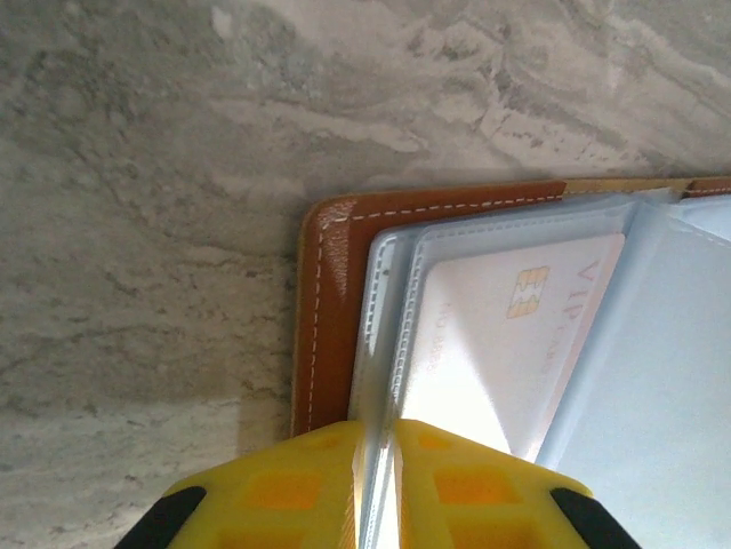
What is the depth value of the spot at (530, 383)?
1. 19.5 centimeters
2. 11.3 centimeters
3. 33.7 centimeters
2.
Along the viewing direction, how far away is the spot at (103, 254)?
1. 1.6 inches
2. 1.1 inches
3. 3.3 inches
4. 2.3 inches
4.
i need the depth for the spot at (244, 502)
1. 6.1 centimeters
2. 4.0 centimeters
1.
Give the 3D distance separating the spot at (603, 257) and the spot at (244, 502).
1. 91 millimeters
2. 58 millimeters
1.
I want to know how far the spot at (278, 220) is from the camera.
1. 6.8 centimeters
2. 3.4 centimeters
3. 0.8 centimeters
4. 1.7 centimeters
1.
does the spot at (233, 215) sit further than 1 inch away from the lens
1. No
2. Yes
2.
